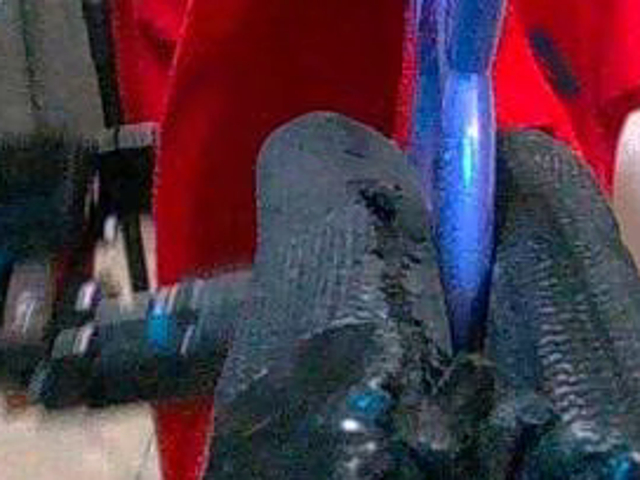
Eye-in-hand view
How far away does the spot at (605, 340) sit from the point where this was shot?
The z-distance from the camera to the spot at (605, 340) is 6.5 centimeters.

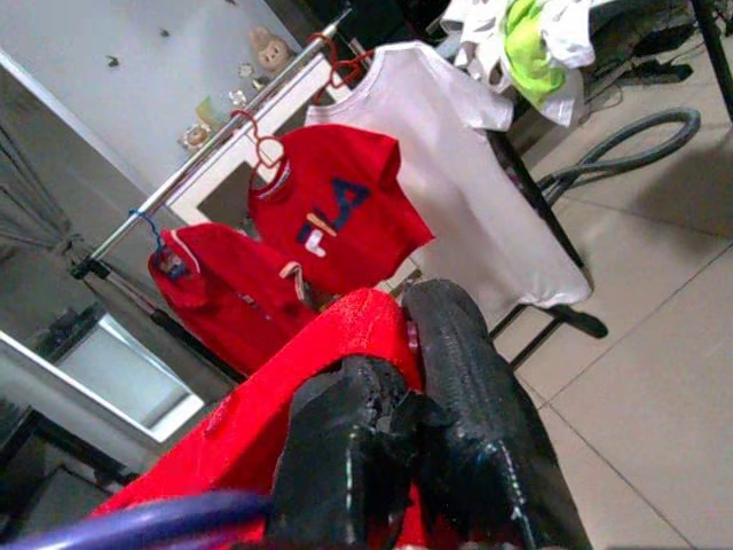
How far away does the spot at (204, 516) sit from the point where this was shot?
The z-distance from the camera to the spot at (204, 516) is 6.3 centimeters.

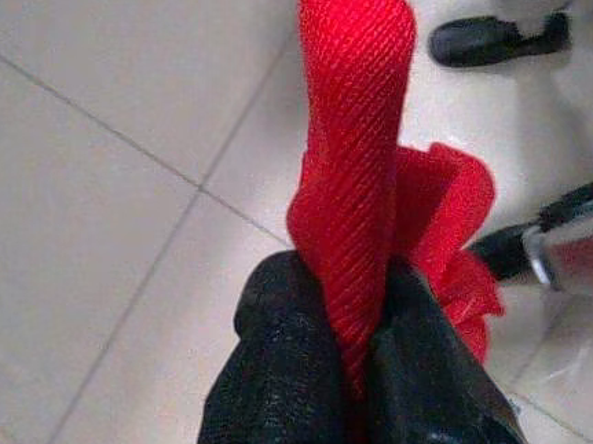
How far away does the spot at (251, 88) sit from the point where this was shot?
The z-distance from the camera to the spot at (251, 88) is 88.4 centimeters.

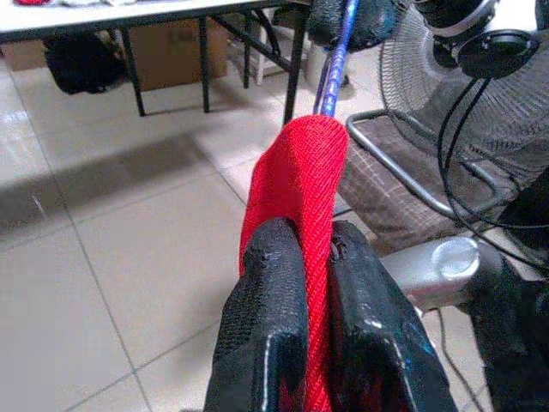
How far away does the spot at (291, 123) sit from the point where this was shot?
The z-distance from the camera to the spot at (291, 123) is 9.9 centimeters.

